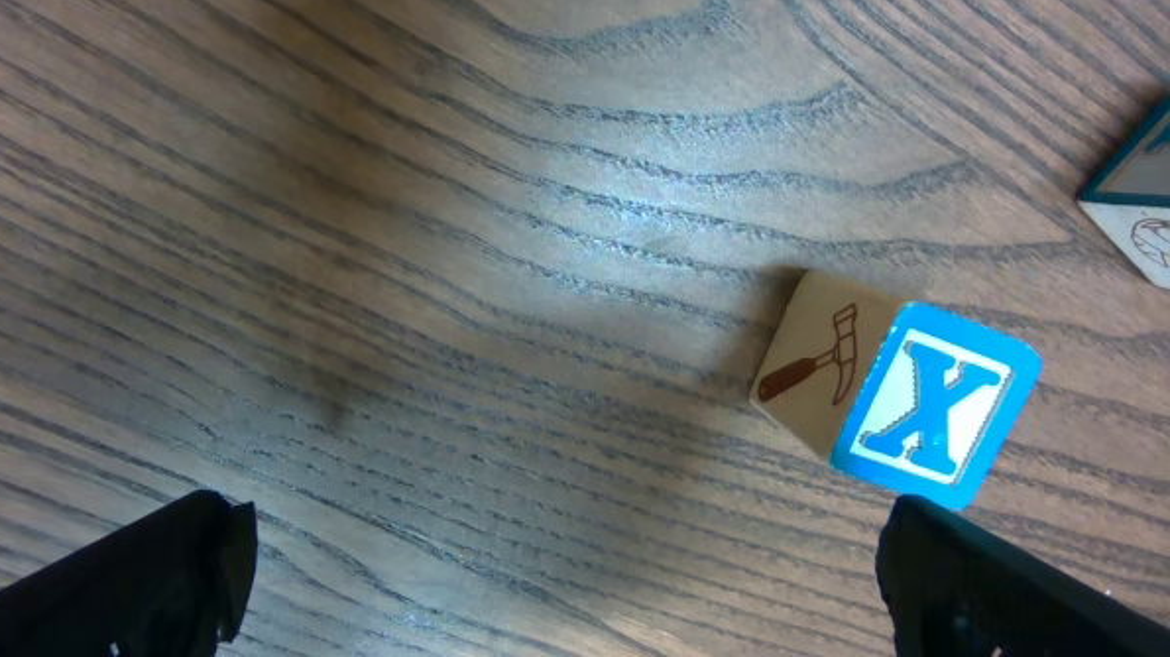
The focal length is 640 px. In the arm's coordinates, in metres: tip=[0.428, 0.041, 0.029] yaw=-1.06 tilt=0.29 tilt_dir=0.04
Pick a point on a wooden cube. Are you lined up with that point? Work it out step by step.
Wooden cube: at (897, 384)
Going straight down, the gripper lands at: (514, 435)
Error right in the picture ~ 0.061 m
Error up in the picture ~ 0.019 m
Picture right, in the arm's axes = (cos(yaw), sin(yaw)) = (cos(-1.06), sin(-1.06)) = (0.489, -0.872)
Picture up, in the arm's axes = (-sin(yaw), cos(yaw)) = (0.872, 0.489)
Move = error right * picture right + error up * picture up = 0.061 * (0.489, -0.872) + 0.019 * (0.872, 0.489) = (0.046, -0.044) m
Goal = tip + move = (0.428, 0.041) + (0.046, -0.044) = (0.474, -0.003) m
Distance to move = sqrt(0.046**2 + (-0.044)**2) = 0.064 m
Lined up (within 0.02 m)? 0.064 >= 0.02, so no
